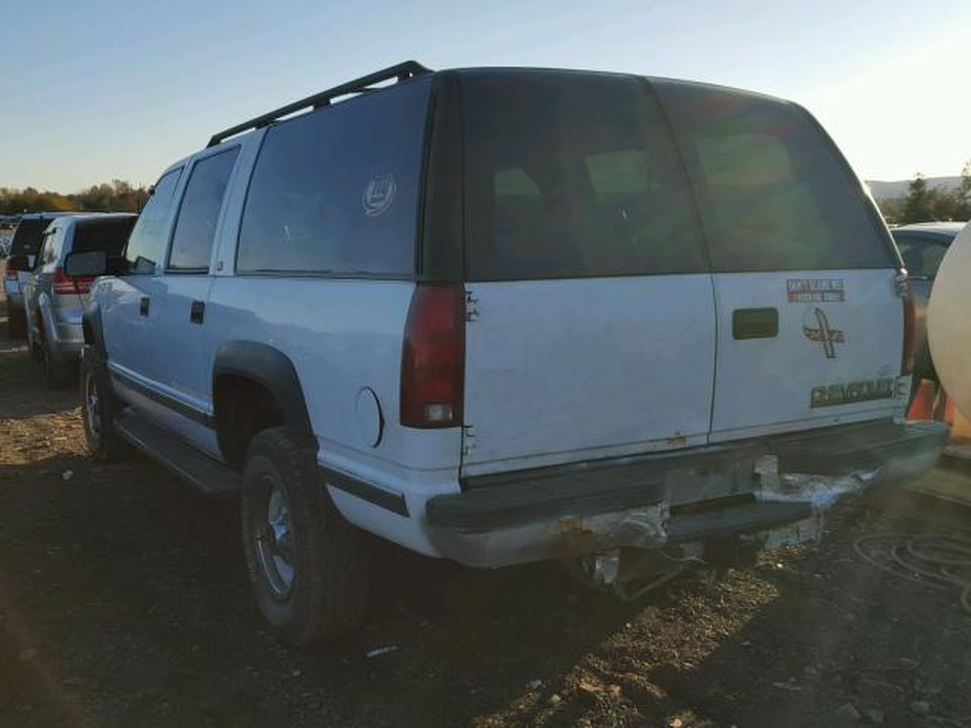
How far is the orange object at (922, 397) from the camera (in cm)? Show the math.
Endpoints: (926, 379), (919, 420)
Physical size: about 28.6 cm
Size in the image = sqrt((926 - 919)^2 + (420 - 379)^2) = 42 px
Focal length: about 890 px
Depth = focal length * physical size / size in the image = 890 * 28.6 / 42 = 606.0 cm
